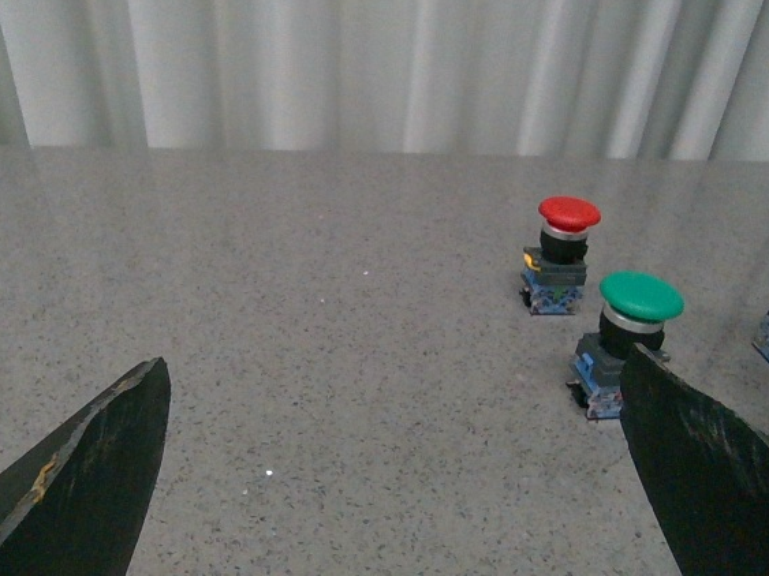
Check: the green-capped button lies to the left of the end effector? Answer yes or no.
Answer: no
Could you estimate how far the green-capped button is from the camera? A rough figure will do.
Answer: About 27 centimeters.
